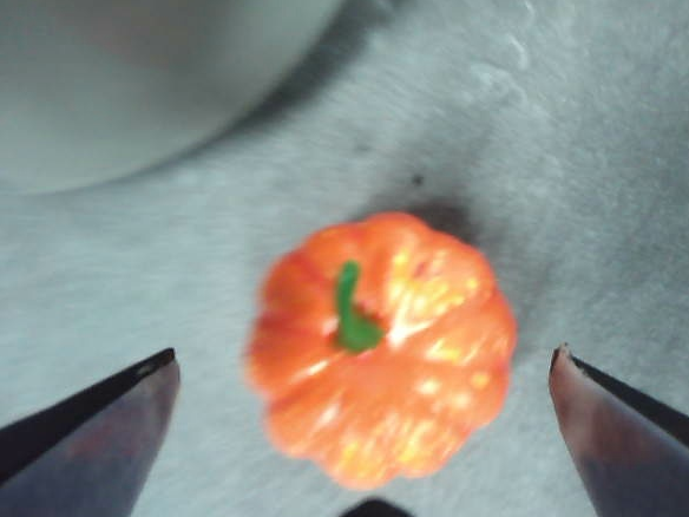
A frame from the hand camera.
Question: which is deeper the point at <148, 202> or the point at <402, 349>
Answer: Probably the point at <148, 202>.

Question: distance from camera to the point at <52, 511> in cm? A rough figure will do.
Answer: 9 cm.

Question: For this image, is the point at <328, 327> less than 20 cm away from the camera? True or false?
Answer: True

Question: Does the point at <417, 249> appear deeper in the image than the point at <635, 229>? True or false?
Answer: False

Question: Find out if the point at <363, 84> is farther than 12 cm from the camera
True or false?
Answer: True

